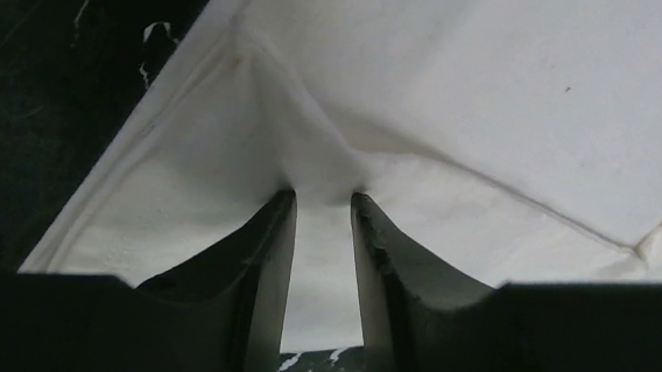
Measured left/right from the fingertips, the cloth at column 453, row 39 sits 3.9 cm right.
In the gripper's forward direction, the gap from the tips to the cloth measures 2.6 cm.
